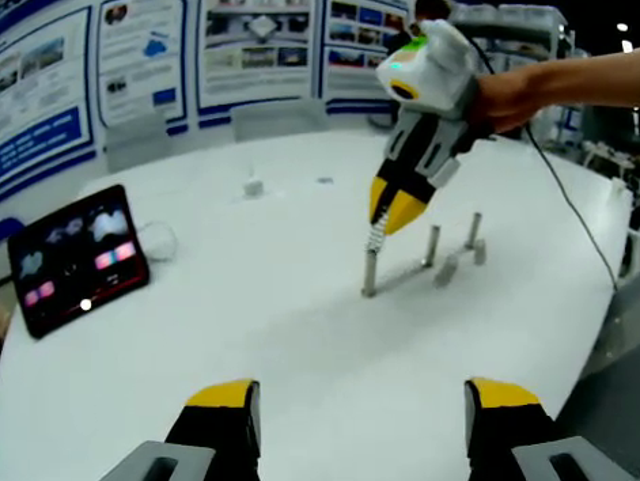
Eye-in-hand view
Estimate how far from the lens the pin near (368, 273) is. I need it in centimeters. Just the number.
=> 29.9
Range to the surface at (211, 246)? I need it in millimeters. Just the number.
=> 412
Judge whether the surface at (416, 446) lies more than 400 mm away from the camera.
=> no
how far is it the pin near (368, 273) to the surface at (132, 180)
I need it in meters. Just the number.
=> 0.819
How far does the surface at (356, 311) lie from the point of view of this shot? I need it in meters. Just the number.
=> 0.297
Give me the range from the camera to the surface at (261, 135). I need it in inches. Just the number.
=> 43.6
